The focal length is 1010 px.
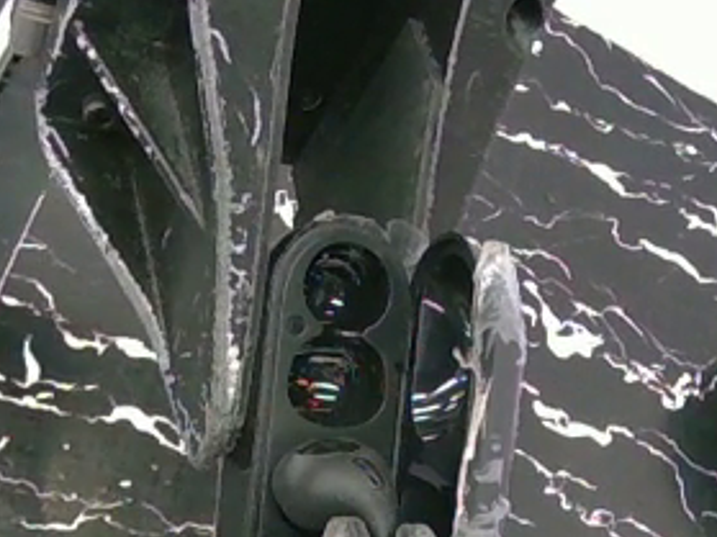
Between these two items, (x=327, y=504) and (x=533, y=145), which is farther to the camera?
(x=533, y=145)

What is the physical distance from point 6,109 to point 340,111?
1.154ft

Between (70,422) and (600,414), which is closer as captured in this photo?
(70,422)

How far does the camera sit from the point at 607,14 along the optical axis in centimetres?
71.3

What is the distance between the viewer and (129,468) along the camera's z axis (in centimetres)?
44.4

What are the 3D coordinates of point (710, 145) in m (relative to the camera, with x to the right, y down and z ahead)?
(0.244, -0.084, 0.706)

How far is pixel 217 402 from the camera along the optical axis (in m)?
0.155

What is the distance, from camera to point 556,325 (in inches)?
22.81

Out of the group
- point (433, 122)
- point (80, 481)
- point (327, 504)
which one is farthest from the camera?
point (80, 481)

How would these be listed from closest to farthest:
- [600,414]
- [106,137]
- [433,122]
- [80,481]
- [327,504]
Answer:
[327,504], [433,122], [106,137], [80,481], [600,414]

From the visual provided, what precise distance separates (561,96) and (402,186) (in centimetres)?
51.2

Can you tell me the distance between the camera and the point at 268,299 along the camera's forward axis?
0.516ft

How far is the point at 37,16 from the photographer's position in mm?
197

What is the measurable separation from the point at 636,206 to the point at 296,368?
529 mm

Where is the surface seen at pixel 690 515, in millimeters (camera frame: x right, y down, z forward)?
(191, 141, 560)

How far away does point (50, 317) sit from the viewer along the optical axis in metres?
0.461

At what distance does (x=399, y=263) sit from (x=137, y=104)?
54 mm

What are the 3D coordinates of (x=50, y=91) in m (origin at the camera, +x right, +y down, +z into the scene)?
(-0.056, -0.032, 0.192)

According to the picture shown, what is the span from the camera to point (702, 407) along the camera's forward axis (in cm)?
60.0

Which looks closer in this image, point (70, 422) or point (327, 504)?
point (327, 504)

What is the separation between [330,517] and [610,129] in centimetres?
56.3

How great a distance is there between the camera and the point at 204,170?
0.541ft

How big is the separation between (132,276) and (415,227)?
51 millimetres
